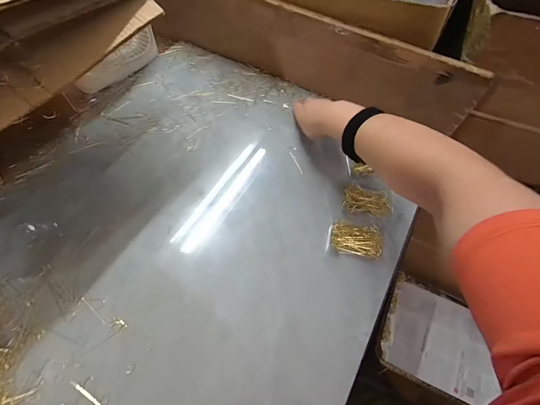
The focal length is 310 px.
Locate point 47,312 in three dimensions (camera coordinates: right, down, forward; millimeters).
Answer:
(-286, 141, 389)

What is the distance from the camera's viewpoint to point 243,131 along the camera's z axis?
1.883ft

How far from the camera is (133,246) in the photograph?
0.451 m

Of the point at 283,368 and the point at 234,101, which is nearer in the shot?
the point at 283,368

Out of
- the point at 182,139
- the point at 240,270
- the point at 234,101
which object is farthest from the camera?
the point at 234,101

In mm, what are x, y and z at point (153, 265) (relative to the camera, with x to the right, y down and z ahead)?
(-165, 90, 433)

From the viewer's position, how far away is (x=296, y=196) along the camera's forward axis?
49.2 centimetres

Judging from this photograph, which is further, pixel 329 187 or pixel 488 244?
pixel 329 187

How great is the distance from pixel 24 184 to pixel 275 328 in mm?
450

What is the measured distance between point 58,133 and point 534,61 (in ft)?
2.631

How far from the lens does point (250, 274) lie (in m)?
0.433

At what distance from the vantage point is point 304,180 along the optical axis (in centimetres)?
51.2

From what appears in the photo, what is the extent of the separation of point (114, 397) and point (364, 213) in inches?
15.79

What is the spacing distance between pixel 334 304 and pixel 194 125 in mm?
396

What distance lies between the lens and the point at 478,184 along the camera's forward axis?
0.281 m

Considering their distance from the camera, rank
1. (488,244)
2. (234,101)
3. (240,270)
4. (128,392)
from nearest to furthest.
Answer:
1. (488,244)
2. (128,392)
3. (240,270)
4. (234,101)

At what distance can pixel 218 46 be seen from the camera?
2.271 feet

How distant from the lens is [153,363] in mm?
364

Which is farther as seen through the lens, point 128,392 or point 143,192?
point 143,192

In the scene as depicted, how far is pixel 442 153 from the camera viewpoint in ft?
1.010

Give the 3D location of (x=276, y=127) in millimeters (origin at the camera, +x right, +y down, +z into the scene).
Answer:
(12, -140, 576)

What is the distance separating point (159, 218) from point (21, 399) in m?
0.264

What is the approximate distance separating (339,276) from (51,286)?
39.2 cm
